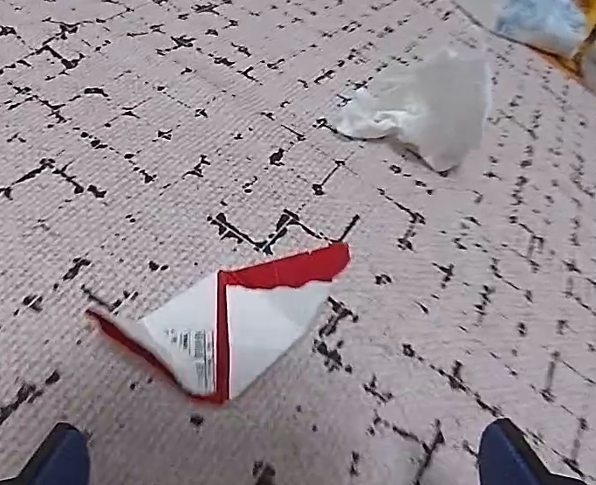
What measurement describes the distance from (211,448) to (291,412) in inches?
1.04

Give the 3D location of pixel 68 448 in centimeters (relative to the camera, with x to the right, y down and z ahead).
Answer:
(-4.7, 4.1, 9.7)

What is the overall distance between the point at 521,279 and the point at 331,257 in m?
0.095

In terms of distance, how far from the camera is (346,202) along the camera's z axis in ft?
0.711

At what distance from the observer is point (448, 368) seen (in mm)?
179

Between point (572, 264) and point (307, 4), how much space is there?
233mm

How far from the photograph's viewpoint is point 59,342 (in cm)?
13.8

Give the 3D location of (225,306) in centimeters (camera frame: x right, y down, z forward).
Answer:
(-2.3, 2.0, 16.5)

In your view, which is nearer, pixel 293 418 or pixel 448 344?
pixel 293 418

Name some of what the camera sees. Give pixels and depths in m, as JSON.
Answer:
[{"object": "torn red-and-white paper wrapper", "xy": [229, 326], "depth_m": 0.161}, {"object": "crumpled white tissue", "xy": [417, 112], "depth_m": 0.228}]

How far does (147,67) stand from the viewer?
0.764ft

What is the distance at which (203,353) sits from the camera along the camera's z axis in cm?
15.2

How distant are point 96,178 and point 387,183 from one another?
0.404ft

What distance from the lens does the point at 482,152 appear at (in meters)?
0.286

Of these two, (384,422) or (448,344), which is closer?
(384,422)

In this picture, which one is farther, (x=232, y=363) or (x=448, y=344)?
(x=448, y=344)

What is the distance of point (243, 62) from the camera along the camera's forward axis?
26.1 cm

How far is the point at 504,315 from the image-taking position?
207 mm
